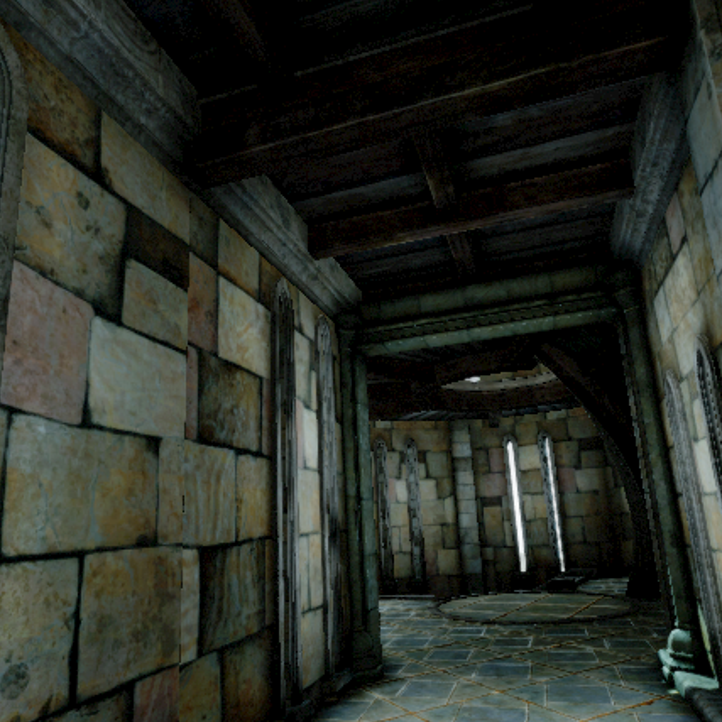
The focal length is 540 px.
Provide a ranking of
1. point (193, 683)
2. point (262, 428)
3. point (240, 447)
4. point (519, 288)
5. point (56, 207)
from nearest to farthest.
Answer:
point (56, 207)
point (193, 683)
point (240, 447)
point (262, 428)
point (519, 288)

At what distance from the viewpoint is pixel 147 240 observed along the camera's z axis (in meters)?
3.28

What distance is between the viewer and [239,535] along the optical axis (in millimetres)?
3703

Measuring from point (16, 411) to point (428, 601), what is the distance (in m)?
9.67

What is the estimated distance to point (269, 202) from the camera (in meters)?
4.60

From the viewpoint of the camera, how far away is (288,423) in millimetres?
4696

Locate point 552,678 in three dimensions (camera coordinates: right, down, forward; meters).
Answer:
(1.83, 3.06, 4.94)

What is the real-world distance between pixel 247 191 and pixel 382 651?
5.44 metres

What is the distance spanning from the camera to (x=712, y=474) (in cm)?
379

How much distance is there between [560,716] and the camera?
400cm

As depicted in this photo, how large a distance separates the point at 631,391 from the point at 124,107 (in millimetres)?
5109

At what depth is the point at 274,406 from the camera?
445cm

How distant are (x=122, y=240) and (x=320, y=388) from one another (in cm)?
271

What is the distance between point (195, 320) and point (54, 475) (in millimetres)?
1472

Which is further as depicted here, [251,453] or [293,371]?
[293,371]

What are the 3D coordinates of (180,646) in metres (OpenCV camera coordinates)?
(-1.02, 1.62, 2.96)

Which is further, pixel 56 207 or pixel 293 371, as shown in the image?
pixel 293 371

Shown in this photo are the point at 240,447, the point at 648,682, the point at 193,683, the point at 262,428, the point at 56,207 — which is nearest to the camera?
the point at 56,207

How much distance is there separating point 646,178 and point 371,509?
4269 millimetres

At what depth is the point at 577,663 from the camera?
540 cm

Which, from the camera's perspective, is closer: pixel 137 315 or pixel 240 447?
pixel 137 315

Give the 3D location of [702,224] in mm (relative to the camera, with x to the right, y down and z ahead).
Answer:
(2203, -871, 3523)

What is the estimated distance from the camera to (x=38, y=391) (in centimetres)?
238
